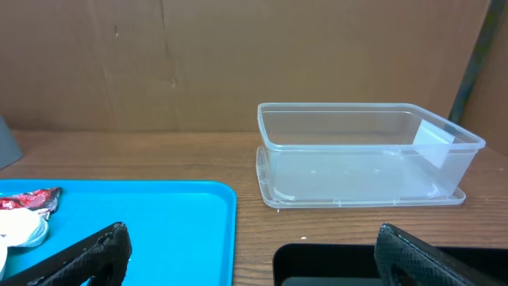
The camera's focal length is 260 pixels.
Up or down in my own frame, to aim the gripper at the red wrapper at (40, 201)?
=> down
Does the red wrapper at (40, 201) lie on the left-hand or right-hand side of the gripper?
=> left
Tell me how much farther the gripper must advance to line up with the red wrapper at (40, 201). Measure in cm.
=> about 21.7 centimeters
